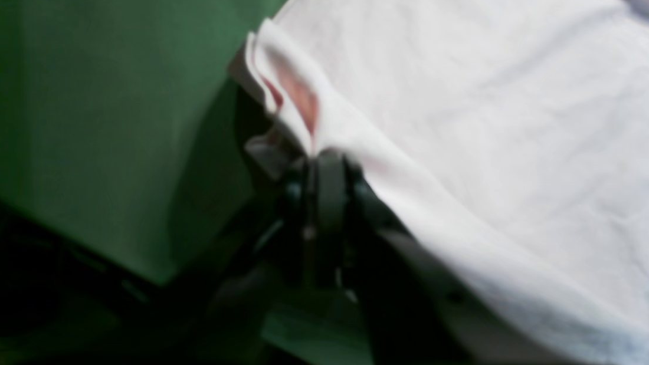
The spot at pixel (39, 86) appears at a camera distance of 177mm.
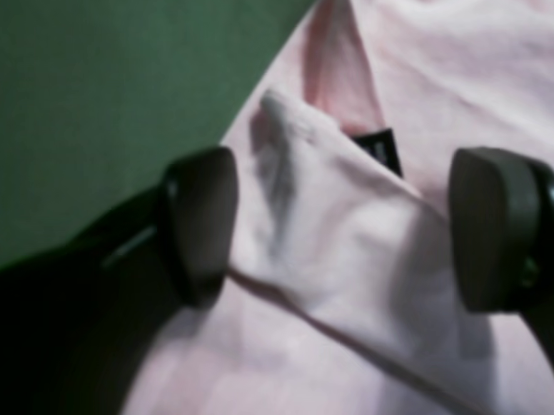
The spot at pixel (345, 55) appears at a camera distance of 128mm.
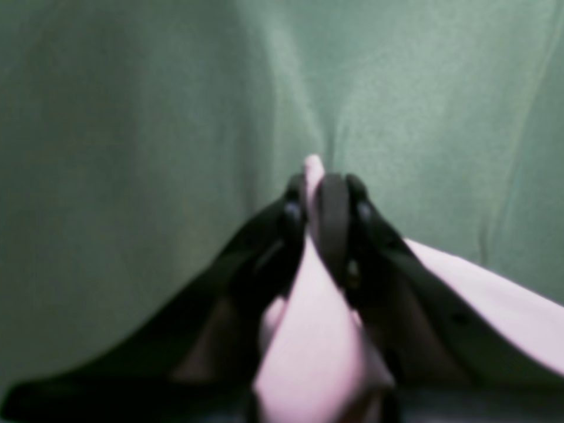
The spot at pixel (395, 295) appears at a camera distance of 74mm.
